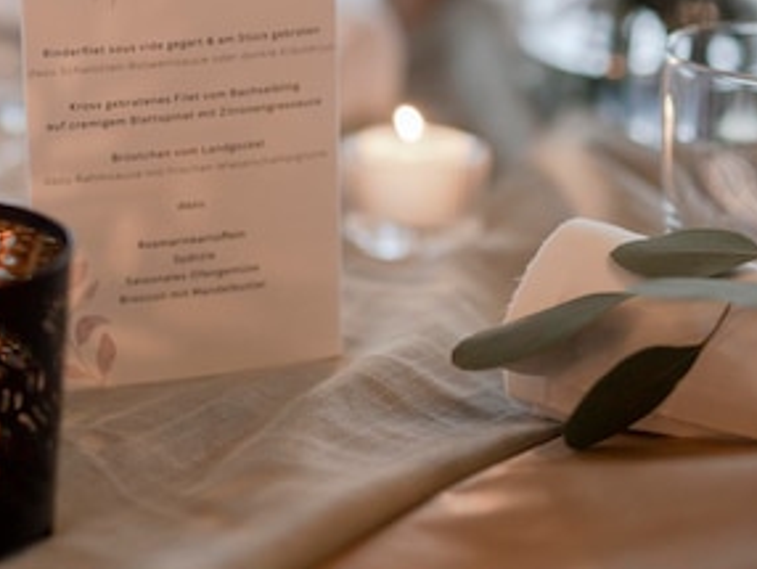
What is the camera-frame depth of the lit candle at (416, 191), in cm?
101.9
